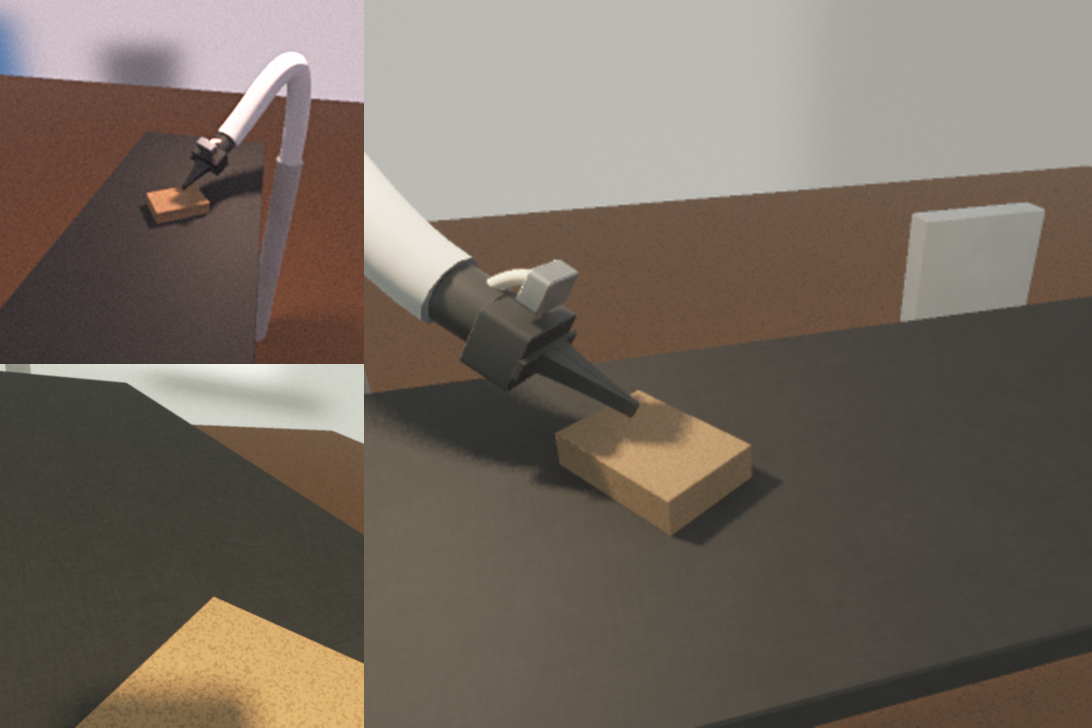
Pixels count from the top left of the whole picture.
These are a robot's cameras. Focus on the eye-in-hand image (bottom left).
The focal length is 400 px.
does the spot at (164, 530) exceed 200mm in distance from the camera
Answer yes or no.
Yes
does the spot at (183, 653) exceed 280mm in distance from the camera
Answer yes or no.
No
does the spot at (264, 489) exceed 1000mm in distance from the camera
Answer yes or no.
No
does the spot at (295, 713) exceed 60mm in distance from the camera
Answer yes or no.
Yes
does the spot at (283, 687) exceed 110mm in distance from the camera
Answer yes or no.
Yes
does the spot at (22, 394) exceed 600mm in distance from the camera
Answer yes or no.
Yes
